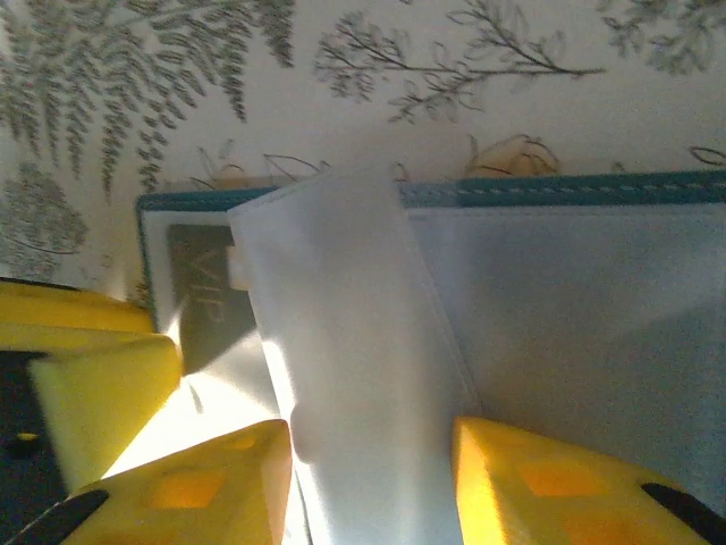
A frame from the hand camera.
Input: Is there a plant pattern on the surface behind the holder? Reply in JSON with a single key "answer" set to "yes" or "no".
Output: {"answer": "yes"}
Input: Say the depth of point (326,130). No need to be exact. Reply in plain English.
Output: Roughly 0.10 metres.
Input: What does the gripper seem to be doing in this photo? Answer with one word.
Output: Flipping
Input: whether the dark credit card @ (210,295) is farther from the viewer than the raised sleeve leaf @ (340,329)
(yes/no)
Output: Yes
Input: Give the 3D distance separating the dark credit card @ (210,295) and the raised sleeve leaf @ (340,329). No need to be exact. Reply in plain English.
Output: Around 0.04 metres, point to point.
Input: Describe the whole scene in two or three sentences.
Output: Yellow gripper fingers are close to a translucent plastic flap that stands up from an open holder with teal stitched edging. A dark card with pale lettering sits on the left side of the holder. Everything rests on a pale cloth printed with fern and branch drawings, and bright light falls across the lower left.
